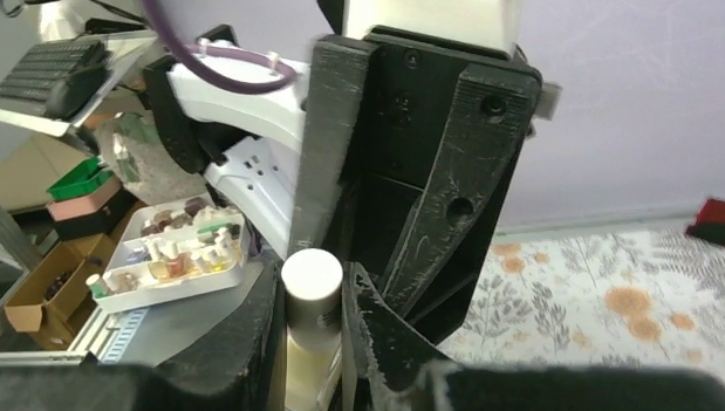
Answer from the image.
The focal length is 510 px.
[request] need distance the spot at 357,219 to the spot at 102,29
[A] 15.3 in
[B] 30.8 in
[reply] B
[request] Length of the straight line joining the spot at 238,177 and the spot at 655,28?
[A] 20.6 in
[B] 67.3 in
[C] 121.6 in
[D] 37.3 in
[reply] A
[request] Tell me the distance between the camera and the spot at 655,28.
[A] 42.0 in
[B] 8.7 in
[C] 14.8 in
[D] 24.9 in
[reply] D
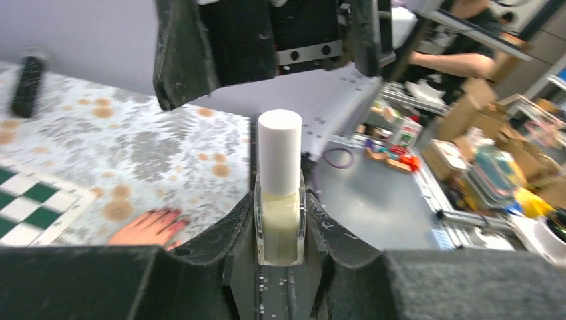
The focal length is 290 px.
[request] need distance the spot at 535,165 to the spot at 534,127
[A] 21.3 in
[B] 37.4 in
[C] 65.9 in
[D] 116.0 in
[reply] B
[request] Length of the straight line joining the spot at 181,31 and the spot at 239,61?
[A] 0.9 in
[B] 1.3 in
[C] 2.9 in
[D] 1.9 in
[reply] D
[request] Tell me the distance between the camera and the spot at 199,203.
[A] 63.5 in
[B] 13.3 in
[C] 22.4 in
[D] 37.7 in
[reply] C
